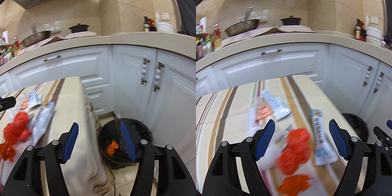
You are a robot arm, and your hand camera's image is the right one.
The vector from the point at (252, 45) to the tablecloth near (226, 108) has a length of 33.9 cm.
From where the picture was taken, the point at (287, 73) is about 61.0 cm away.
Going straight from the crumpled orange bag near (296, 149) to the point at (316, 125) covers 7.7 cm.
The range from the camera to the tablecloth near (226, 108) is 29.4 cm.
Comparing the crumpled orange bag near (296, 149) and the white sachet near (321, 138), the smaller distance from the camera belongs to the crumpled orange bag.
From the look of it, the point at (380, 111) is 33.2 cm from the camera.
The distance separating the point at (287, 151) and the white sachet near (321, 138) is roughly 7.4 cm.
